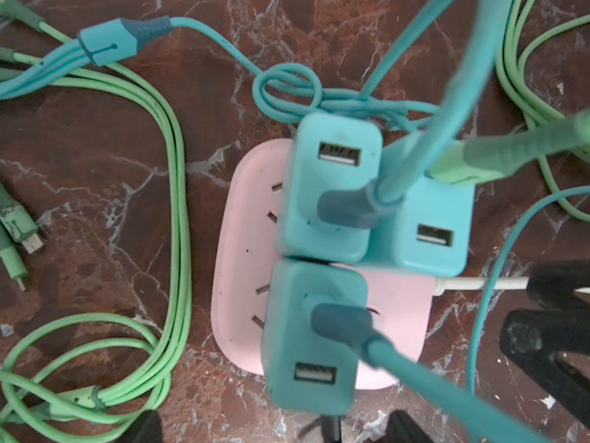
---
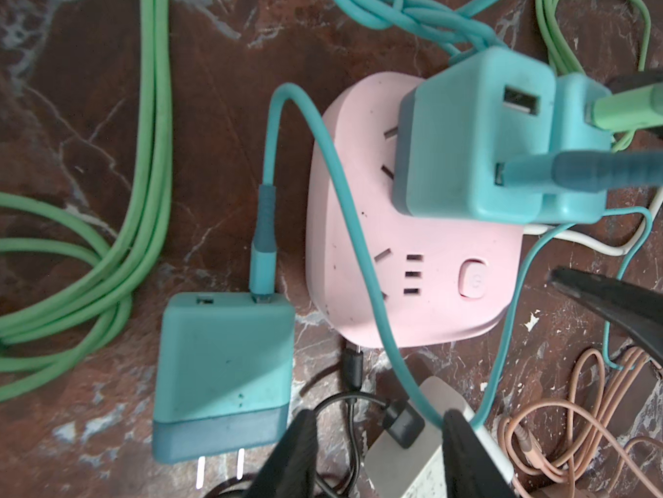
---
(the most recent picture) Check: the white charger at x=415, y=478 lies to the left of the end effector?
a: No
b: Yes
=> a: No
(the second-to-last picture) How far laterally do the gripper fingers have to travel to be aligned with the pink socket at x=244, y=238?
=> left by 11mm
